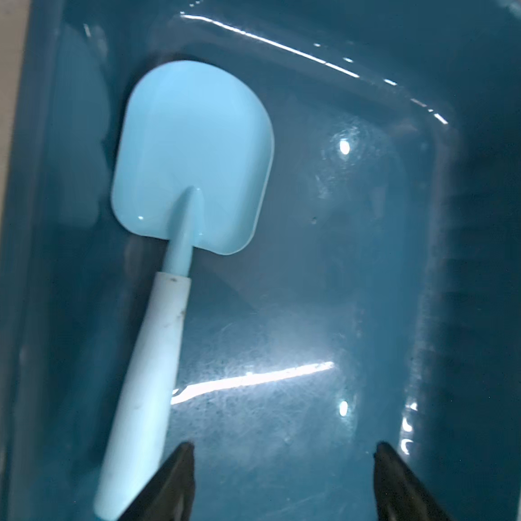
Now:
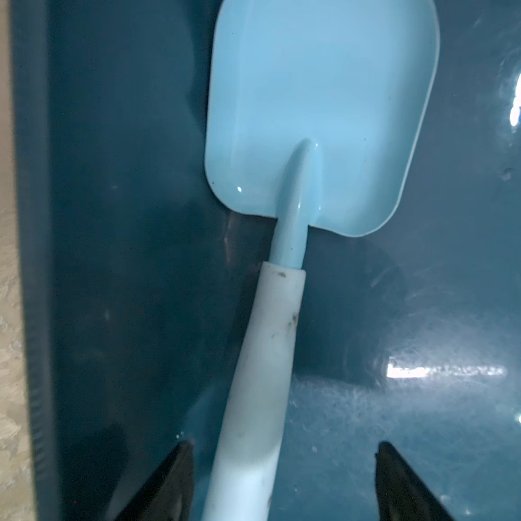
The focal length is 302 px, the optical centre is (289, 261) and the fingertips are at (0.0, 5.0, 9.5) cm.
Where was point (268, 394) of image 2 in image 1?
[160, 373]
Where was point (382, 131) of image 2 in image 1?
[240, 187]
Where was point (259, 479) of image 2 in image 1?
[152, 442]
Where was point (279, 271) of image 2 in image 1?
[171, 277]
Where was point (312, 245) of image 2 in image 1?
[192, 263]
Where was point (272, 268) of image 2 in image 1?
[165, 275]
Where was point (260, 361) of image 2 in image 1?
[154, 346]
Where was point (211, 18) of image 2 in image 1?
[125, 91]
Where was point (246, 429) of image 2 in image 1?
[141, 402]
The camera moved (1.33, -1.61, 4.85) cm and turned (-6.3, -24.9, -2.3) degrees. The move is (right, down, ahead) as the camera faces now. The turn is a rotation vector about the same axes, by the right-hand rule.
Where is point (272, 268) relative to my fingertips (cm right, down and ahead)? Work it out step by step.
Same point in image 1: (165, 275)
Lens distortion: small
Without the rotation = (165, 275) rotated by (6.3, 24.9, 2.3) degrees = (303, 239)
Shift in x = 303 - 272 = 31 px
Pixels from centre = 303 - 289 = 14 px
Depth = (focal length * move right - pixels from centre * move ahead) / shift = (302 * 1.33 - 14 * 4.85) / 31 = (401.66 - 67.9) / 31 = 333.76 / 31 = 10.8 cm
Right of the camera = (x - centre x) * depth / focal length = (272 - 289) * 10.8 / 302 = -0.6 cm
Down from the camera = (y - centre y) * depth / focal length = (268 - 261) * 10.8 / 302 = 0.3 cm
Offset = (right, down, depth) - fingertips = (-0.6, 0.3, 10.8) - (0.0, 5.0, 9.5) = (-0.6, -4.7, 1.3) cm
Between the fingers? no
